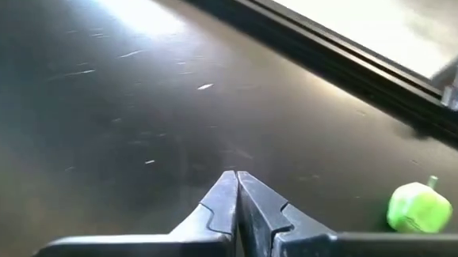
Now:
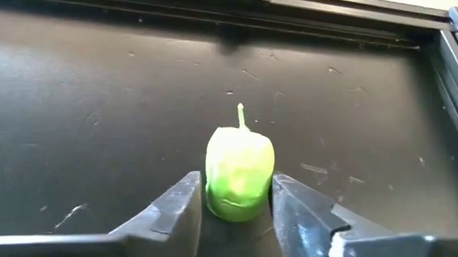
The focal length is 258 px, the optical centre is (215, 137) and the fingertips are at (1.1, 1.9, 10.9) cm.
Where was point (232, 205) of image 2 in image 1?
[415, 227]
